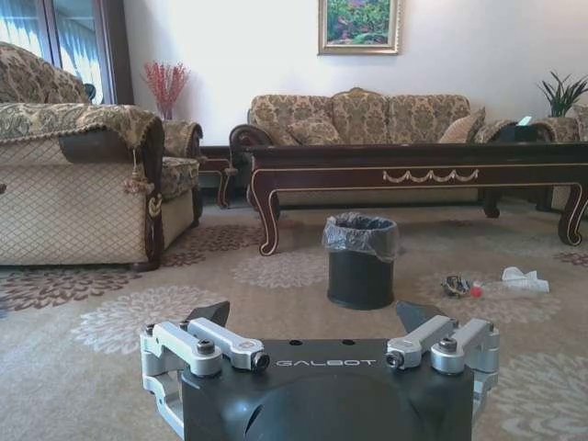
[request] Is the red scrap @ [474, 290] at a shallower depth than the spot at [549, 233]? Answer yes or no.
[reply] Yes
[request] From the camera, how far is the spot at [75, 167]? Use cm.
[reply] 141.9cm, roughly.
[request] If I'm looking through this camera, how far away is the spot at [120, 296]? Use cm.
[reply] About 130.7cm.
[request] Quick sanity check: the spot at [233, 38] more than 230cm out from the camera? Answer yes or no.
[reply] Yes
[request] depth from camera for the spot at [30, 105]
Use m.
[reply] Depth: 1.316m.
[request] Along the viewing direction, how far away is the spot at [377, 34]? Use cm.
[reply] Around 353.3cm.
